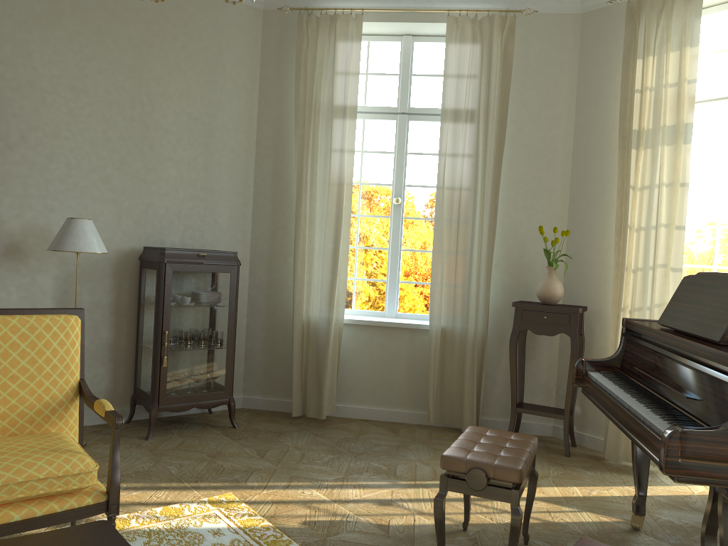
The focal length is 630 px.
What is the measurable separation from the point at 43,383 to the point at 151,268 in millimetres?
1920

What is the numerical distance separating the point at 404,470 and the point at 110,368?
7.89 ft

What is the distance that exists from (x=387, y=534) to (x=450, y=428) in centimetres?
218

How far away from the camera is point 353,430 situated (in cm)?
508

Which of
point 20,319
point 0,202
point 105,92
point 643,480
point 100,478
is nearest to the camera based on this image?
point 20,319

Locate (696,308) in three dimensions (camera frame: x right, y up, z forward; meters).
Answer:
(1.47, -0.16, 2.79)

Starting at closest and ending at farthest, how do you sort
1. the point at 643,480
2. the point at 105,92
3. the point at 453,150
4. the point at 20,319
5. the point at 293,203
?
the point at 20,319 → the point at 643,480 → the point at 105,92 → the point at 453,150 → the point at 293,203

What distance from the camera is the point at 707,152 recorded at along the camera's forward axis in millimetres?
4653

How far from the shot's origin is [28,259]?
4.48m

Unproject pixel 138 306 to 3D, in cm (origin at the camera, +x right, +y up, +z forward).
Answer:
(-174, -26, 486)

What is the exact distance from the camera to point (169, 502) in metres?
3.47

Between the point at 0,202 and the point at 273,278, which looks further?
the point at 273,278

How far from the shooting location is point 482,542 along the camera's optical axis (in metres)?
3.20

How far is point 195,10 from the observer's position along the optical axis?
512 cm

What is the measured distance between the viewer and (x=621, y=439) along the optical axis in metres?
4.56

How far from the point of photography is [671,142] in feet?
14.3

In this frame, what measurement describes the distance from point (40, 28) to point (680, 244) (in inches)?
185

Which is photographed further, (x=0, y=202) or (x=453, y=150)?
(x=453, y=150)

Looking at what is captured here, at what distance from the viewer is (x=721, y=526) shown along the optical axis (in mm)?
2735

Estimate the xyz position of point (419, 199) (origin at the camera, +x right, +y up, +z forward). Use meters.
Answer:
(0.50, 0.66, 5.67)

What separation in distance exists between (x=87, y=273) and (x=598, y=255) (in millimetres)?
3935

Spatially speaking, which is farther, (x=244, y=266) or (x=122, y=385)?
(x=244, y=266)

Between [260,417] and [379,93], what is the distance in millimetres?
3037
